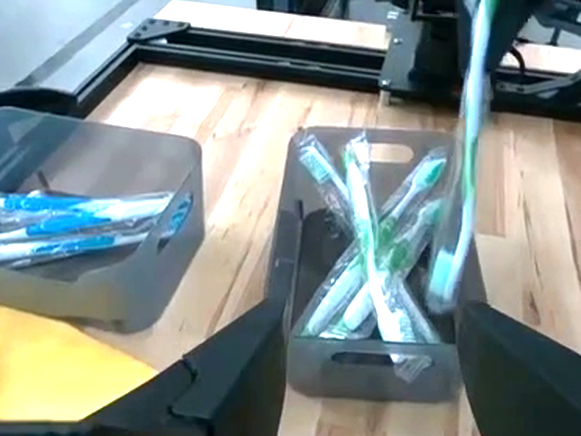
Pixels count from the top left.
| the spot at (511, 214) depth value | 44.4 centimetres. |
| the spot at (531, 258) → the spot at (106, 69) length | 50.8 centimetres. |
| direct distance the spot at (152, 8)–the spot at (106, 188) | 274.8 centimetres. |
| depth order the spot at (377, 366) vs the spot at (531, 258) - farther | The spot at (531, 258). |
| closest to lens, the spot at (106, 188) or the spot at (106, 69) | The spot at (106, 188). |
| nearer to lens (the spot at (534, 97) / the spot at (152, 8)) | The spot at (534, 97). |
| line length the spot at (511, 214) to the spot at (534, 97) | 18.0 centimetres. |
